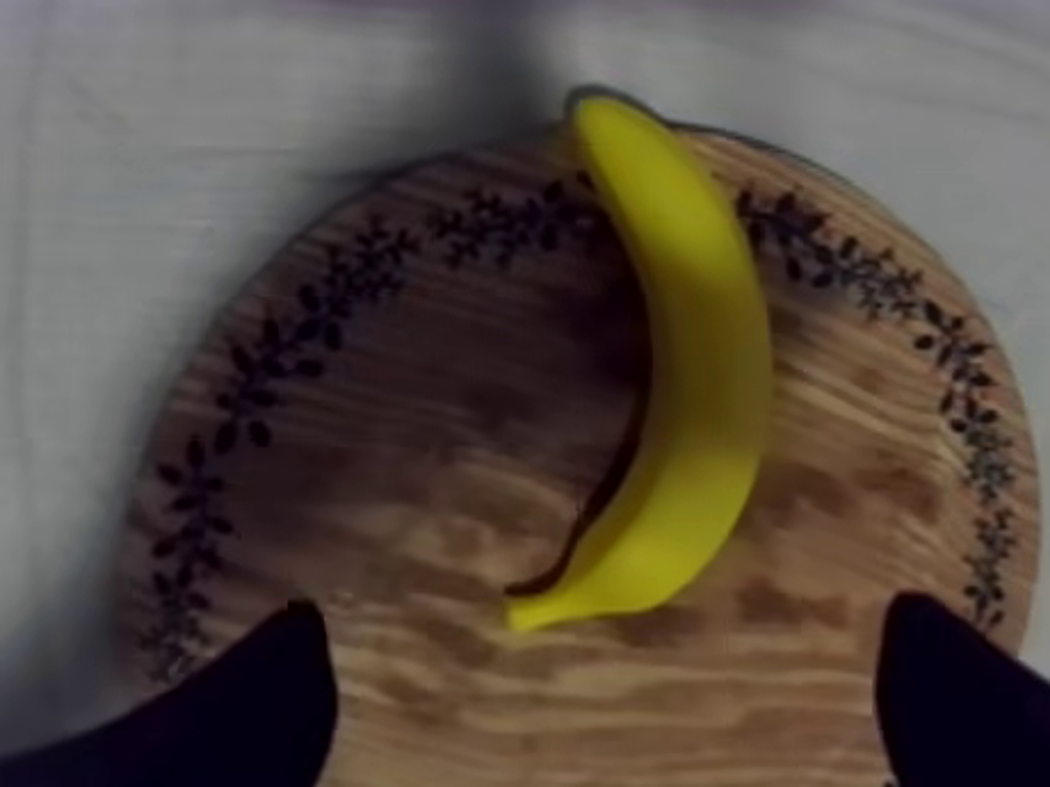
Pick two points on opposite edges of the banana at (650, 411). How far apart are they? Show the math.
True span ≈ 12.8 cm
Opposite edges: (626, 611), (683, 142)
Span in pixels = sqrt((683 - 626)^2 + (611 - 142)^2) = 472 px
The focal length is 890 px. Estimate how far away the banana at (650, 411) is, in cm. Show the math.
Depth = focal length * true span / span in pixels = 890 * 12.8 / 472 = 24.1 cm
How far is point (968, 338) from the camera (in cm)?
26.8
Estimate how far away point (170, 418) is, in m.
0.214
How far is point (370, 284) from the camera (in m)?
0.221
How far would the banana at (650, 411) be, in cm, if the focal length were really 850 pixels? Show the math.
Depth = focal length * true span / span in pixels = 850 * 12.8 / 472 = 23.1 cm
